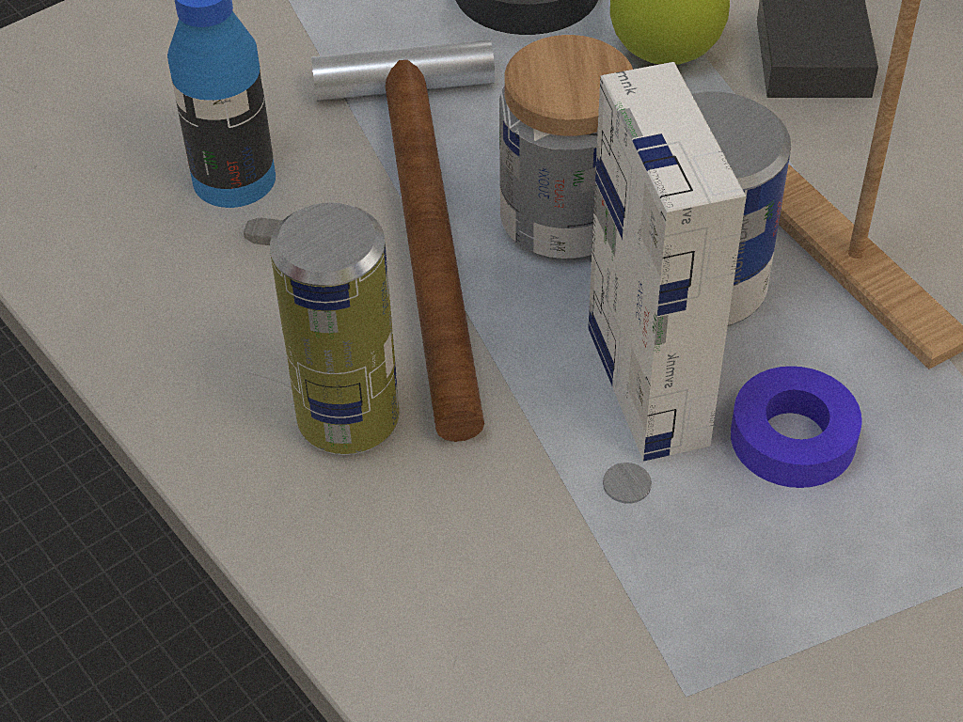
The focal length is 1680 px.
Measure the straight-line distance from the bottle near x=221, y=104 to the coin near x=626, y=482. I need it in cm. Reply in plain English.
Approximately 30.4 centimetres.
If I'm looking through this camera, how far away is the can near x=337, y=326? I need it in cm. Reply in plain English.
Somewhere near 78.0 centimetres.
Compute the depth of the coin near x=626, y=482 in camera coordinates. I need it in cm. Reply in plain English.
Maybe 84.2 centimetres.
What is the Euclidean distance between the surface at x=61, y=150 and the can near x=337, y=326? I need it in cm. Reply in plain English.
That's roughly 31.7 centimetres.
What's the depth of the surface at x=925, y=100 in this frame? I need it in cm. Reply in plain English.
The depth is 103.0 centimetres.
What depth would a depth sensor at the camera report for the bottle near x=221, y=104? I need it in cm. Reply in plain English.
Estimated at 92.0 centimetres.
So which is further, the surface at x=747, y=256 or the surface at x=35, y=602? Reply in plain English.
I think the surface at x=35, y=602.
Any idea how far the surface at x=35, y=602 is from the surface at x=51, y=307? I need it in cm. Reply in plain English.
Just about 106.8 centimetres.
